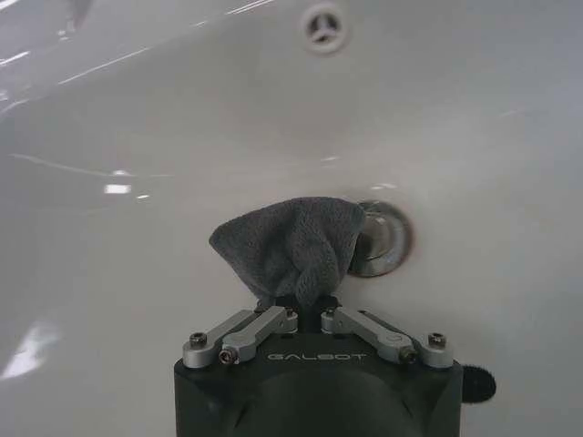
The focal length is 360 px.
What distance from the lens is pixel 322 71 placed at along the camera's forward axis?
0.709 feet

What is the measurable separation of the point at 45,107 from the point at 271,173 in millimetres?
166

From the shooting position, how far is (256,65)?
0.22 m

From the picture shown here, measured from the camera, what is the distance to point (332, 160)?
247 mm

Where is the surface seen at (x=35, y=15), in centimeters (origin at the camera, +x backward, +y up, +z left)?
(-25.5, 14.8, 18.1)

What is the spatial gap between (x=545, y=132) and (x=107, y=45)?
27.8cm

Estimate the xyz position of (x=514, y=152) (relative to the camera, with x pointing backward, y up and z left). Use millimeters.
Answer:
(-212, 42, -138)

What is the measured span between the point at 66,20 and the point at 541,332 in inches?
14.25

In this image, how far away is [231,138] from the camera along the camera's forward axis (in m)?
0.25

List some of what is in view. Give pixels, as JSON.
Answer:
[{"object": "round metal drain", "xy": [383, 238]}, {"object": "dark grey cloth towel", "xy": [291, 247]}]

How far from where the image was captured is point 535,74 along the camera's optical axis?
19.6 cm

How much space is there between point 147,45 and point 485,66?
0.20 meters

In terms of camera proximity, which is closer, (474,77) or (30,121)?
(474,77)

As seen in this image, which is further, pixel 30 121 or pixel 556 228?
pixel 30 121

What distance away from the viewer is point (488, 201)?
0.22m

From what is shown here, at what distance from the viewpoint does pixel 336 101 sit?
8.94 inches

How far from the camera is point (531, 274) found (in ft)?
0.67

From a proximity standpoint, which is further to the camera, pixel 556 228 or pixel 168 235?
pixel 168 235
